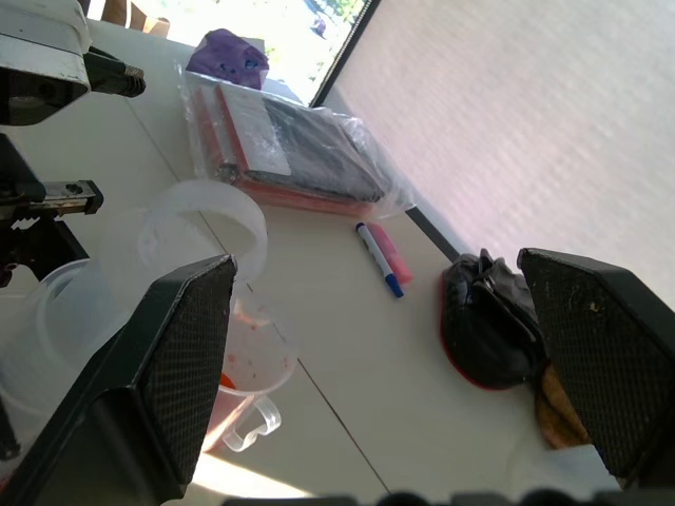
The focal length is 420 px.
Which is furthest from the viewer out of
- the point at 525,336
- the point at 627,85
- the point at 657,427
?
the point at 627,85

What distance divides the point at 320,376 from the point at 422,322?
0.195m

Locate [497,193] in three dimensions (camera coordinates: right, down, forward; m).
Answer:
(0.300, -0.109, 0.747)

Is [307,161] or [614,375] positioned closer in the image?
[614,375]

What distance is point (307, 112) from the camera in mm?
561

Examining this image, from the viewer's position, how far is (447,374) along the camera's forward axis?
1.616 ft

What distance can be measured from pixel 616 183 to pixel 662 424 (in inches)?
27.42

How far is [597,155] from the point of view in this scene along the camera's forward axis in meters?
0.634

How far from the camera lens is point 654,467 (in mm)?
62

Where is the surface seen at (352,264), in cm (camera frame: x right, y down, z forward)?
(2.7, 1.4, 54.8)

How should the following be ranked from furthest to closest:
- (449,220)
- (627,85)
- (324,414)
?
(449,220) > (627,85) > (324,414)

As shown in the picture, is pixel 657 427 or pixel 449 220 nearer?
pixel 657 427

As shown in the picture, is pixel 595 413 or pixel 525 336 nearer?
pixel 595 413

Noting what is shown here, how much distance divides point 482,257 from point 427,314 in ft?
0.343

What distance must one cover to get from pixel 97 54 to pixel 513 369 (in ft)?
1.565

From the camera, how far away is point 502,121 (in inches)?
28.23

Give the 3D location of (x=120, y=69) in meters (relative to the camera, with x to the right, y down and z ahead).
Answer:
(-0.085, -0.074, 0.164)

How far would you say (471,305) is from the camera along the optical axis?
19.45 inches

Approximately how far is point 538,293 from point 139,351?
0.083m

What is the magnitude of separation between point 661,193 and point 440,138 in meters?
0.364

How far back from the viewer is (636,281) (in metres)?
0.073

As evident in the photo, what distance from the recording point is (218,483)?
0.881 feet

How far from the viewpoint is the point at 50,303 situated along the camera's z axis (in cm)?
15.3
